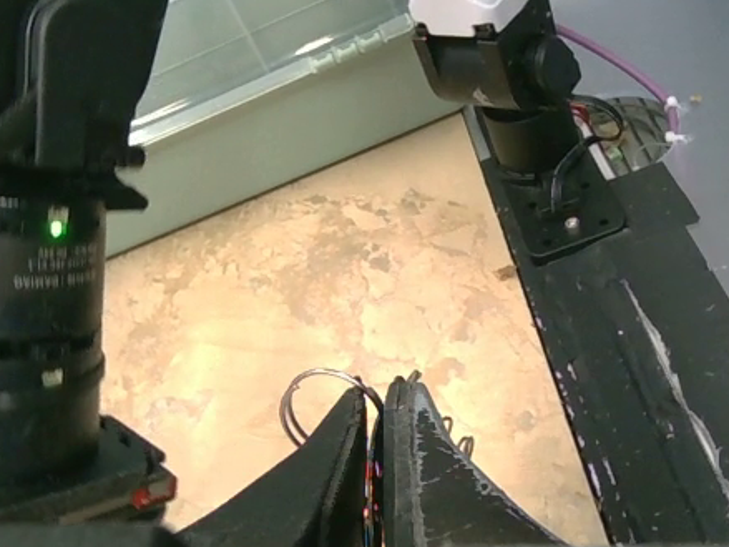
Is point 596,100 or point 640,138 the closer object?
point 640,138

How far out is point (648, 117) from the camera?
1.729 feet

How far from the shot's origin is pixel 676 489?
0.35 metres

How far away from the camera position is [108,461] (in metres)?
0.29

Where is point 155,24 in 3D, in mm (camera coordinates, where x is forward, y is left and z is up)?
(249, 70, 84)

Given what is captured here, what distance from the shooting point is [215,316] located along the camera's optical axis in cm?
58.2

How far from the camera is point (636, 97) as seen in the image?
0.55 m

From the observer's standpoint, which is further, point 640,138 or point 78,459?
point 640,138

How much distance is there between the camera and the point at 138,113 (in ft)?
1.89

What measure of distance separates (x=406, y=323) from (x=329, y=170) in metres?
0.21

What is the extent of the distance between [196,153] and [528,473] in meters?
0.38

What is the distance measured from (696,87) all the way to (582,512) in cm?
34.6

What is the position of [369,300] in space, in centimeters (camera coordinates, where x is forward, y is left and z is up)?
(52.7, -0.5, -2.0)

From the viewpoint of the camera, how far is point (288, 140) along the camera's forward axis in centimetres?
61.9

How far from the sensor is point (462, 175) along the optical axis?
1.904 ft

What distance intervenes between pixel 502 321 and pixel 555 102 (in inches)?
5.79
